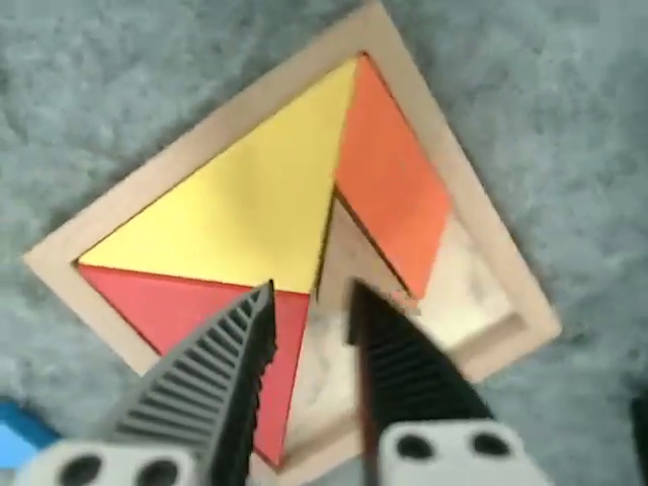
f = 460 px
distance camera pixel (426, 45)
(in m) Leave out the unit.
0.124
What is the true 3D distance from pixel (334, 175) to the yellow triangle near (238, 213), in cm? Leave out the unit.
2.9
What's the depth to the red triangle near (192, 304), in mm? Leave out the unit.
136
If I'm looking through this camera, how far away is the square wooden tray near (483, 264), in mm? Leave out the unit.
141
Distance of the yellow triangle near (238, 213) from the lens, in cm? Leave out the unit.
12.7
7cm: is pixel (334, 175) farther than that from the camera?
yep
